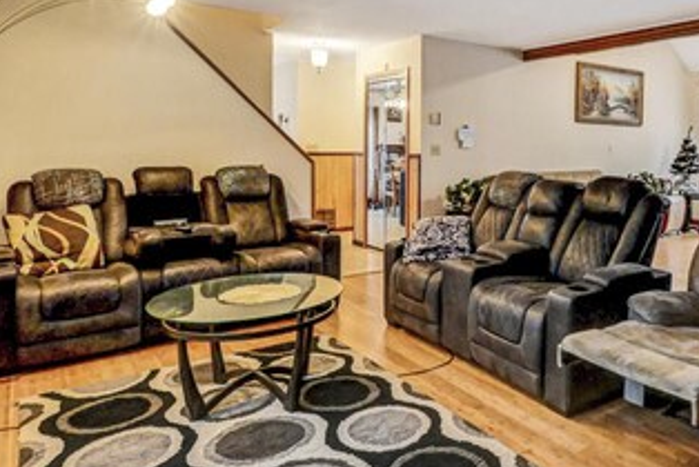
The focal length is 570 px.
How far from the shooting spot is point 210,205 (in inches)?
195

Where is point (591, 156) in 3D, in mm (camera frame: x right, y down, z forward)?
(3242, -1012, 7160)

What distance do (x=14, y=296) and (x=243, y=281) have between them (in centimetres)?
127

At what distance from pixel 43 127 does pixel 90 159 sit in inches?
14.3

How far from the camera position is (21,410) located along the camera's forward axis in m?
3.46

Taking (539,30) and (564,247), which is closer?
(564,247)

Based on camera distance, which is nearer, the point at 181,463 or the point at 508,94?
the point at 181,463

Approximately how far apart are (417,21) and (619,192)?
9.19 feet

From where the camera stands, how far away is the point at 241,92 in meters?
5.34

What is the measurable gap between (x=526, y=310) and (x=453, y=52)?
387 centimetres

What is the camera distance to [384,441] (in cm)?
271

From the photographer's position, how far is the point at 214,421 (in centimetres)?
309

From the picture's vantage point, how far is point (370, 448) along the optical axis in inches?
105

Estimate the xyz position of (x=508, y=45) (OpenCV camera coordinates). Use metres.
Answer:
(1.81, -2.15, 6.13)

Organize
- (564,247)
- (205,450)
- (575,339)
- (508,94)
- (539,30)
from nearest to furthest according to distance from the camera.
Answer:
(575,339) < (205,450) < (564,247) < (539,30) < (508,94)

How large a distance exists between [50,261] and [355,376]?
2128 mm

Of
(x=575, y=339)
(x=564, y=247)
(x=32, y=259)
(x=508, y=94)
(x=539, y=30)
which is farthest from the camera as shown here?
(x=508, y=94)

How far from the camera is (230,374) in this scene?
360 cm

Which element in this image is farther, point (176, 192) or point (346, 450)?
point (176, 192)

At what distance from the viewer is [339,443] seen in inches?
108

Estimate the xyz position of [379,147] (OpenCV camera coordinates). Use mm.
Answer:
(506, -1329, 8801)

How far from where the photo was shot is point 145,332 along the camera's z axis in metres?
4.21

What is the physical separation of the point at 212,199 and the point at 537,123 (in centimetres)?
384
